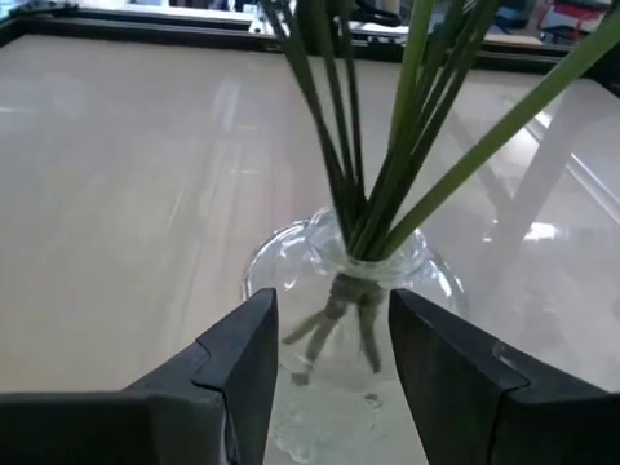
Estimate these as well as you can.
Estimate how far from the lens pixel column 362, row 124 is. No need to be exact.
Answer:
41cm
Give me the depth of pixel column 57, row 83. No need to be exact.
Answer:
41cm
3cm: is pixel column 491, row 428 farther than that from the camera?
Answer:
yes
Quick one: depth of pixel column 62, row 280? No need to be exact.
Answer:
22cm
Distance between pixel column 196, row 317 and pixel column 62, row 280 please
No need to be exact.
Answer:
8cm
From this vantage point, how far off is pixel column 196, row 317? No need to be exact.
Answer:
22cm
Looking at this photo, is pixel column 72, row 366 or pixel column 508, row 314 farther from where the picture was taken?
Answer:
pixel column 508, row 314
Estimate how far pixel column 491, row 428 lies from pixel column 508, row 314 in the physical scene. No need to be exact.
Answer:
20cm
